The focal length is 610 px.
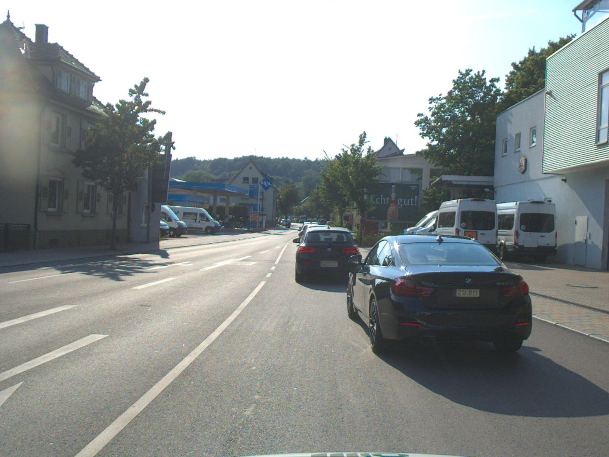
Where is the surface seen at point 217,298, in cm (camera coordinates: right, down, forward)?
(-177, 134, 1252)

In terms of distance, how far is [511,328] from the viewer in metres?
6.37

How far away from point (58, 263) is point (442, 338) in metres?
18.3

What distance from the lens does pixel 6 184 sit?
1084 inches

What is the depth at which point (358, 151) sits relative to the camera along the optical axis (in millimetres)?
42110

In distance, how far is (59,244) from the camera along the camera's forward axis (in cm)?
2947

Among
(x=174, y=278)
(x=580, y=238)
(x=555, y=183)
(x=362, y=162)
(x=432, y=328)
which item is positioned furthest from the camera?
(x=362, y=162)

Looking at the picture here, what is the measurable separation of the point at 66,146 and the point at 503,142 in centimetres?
2532

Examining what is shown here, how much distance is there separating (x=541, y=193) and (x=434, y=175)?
59.8ft

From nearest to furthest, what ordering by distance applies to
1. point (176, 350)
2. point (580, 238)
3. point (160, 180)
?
1. point (176, 350)
2. point (580, 238)
3. point (160, 180)

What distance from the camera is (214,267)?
21.3m

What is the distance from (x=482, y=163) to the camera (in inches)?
1594

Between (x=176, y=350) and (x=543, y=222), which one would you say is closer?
(x=176, y=350)

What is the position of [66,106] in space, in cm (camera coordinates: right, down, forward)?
(-1113, -541, 2912)

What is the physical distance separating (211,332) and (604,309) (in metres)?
7.47

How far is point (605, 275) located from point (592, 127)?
20.2 ft

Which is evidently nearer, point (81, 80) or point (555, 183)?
point (555, 183)

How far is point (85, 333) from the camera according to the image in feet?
28.0

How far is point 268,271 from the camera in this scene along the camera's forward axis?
20.0 m

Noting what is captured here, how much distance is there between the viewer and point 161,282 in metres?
15.6

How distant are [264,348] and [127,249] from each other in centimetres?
2540

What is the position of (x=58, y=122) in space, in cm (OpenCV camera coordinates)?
(-1193, -491, 3023)

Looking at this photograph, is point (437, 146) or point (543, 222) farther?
point (437, 146)
